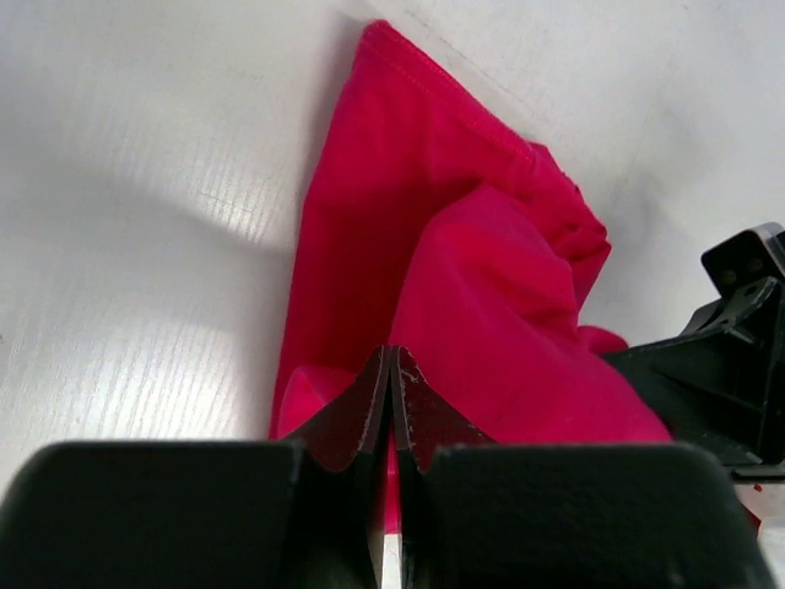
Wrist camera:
How far does the hand need to go straight ahead to be even with the cloth at pixel (450, 246) (centimetres)?
Answer:
The gripper's remaining advance to be level with the cloth at pixel (450, 246) is 6.4 centimeters.
How far does the cloth at pixel (450, 246) sit to either side of the jaws (centimetres)?
Answer:
Centering the tool tip on the cloth at pixel (450, 246) calls for a sideways translation of 2.8 centimeters right.
